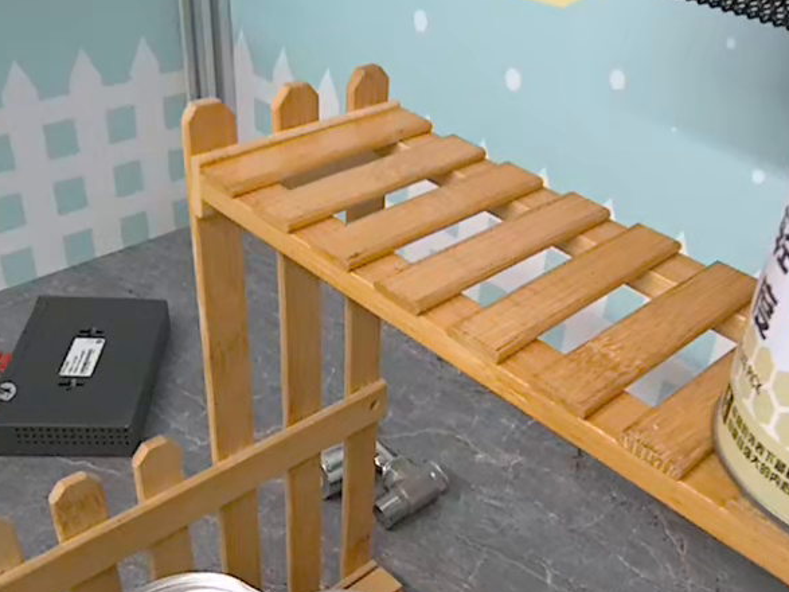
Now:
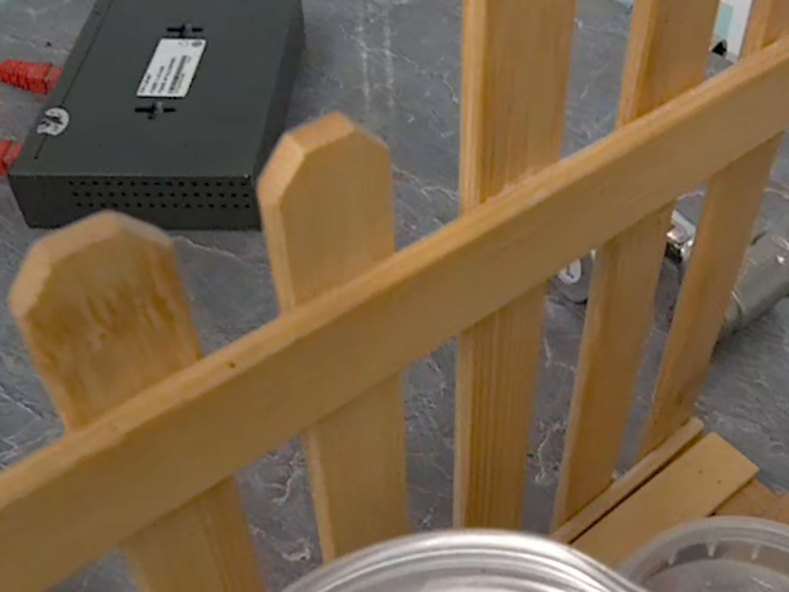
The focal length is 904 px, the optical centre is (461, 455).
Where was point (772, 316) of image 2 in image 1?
[435, 505]
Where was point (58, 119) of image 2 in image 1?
[8, 389]
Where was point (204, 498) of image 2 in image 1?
[105, 574]
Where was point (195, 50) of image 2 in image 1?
[98, 345]
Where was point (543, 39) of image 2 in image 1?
[239, 406]
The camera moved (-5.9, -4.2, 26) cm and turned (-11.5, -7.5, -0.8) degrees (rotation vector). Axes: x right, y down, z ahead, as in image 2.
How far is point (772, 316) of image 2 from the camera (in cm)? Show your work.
Same point in image 1: (435, 505)
Lens distortion: small, but non-square pixels can throw off triangulation
Depth ≈ 35.8 cm
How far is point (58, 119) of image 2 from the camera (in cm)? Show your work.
Same point in image 1: (8, 389)
Lens distortion: small, but non-square pixels can throw off triangulation
Depth ≈ 38.7 cm
